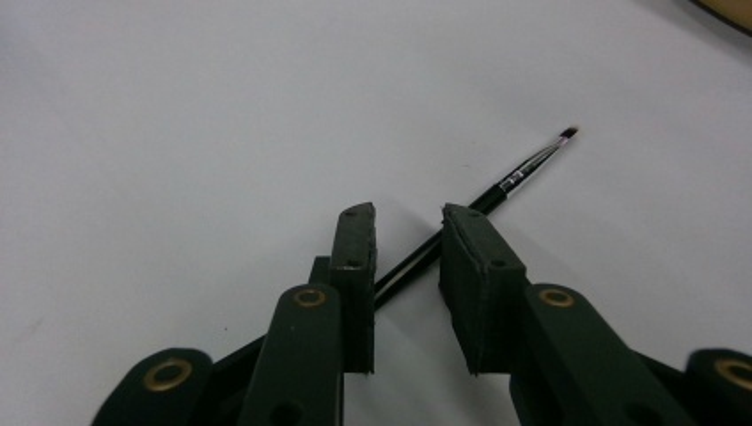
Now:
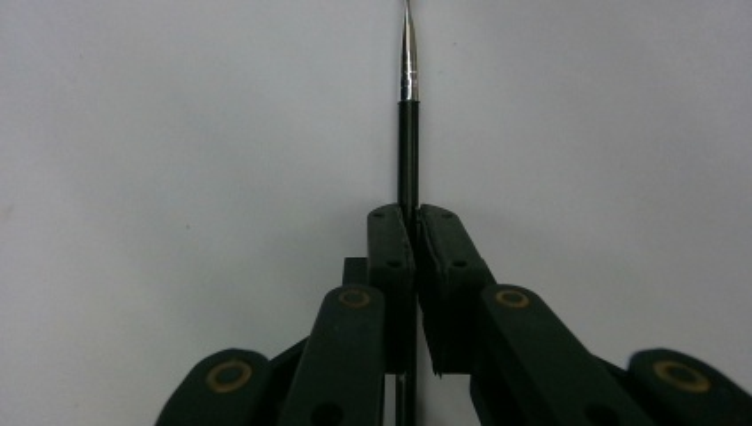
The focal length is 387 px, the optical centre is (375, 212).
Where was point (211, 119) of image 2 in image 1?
[248, 214]
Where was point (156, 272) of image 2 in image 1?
hidden
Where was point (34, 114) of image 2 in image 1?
[75, 220]
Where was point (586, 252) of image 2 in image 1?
[641, 319]
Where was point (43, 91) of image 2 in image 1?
[87, 199]
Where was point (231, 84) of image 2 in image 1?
[268, 182]
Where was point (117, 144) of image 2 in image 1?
[153, 243]
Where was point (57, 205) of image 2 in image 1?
[81, 308]
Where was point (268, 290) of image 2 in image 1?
hidden
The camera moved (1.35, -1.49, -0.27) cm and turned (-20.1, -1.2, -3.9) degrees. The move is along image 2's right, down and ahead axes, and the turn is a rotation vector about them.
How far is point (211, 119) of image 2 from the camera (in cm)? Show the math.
Same point in image 1: (248, 214)
Lens distortion: small
Corrected for the turn = (248, 214) rotated by (20.1, 1.2, 3.9) degrees = (254, 64)
Parallax in y = 64 − 119 = -55 px
Pixels from centre = 64 − 212 = -148 px
Depth = (focal length × move down − pixels from centre × move ahead) / parallax = (387 × (-1.49) − (-148) × (-0.27)) / (-55) = (-576.63 − 39.96) / (-55) = -616.59 / (-55) = 11.2 cm
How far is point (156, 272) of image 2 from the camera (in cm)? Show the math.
Same point in image 1: hidden, so can't triangulate
Depth by eye ≈ 11.1 cm
